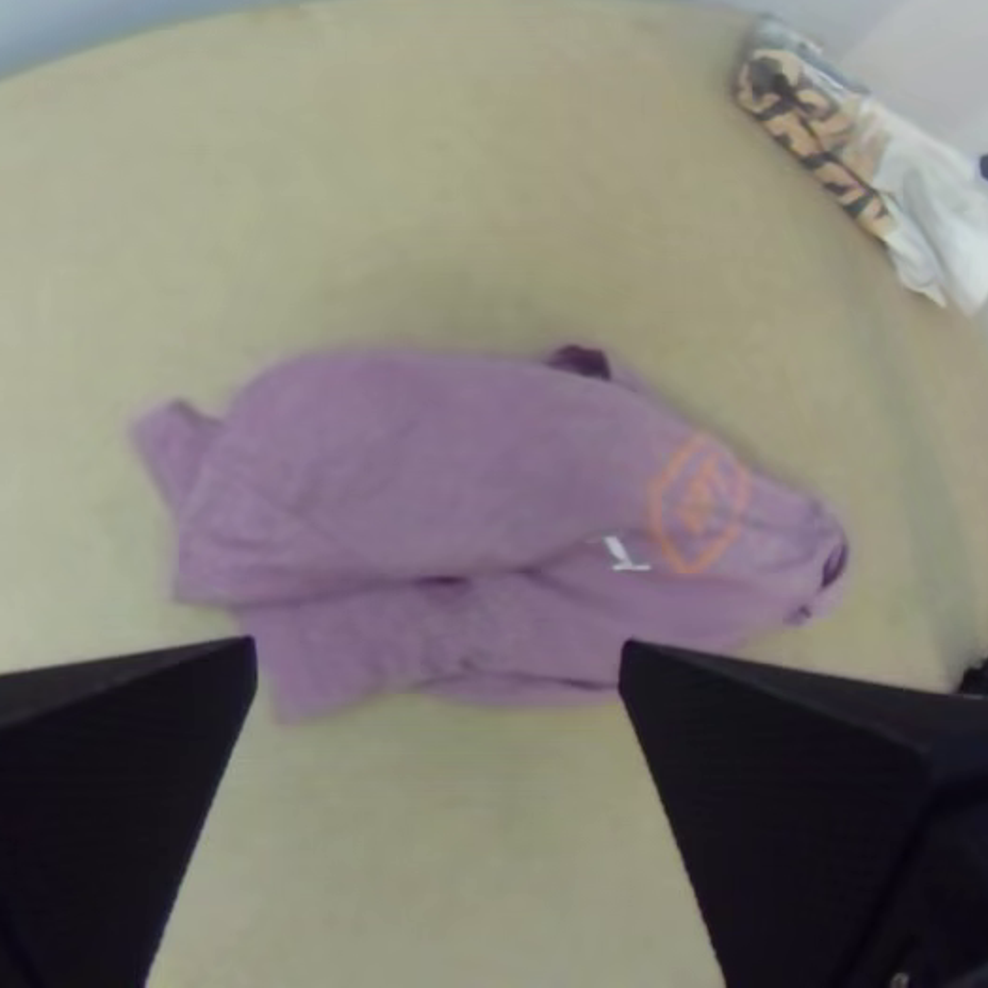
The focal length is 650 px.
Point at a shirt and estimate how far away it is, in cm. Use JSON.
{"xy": [425, 462], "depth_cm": 27.1}
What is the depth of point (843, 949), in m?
0.05
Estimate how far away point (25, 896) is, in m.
0.05
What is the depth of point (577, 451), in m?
0.28
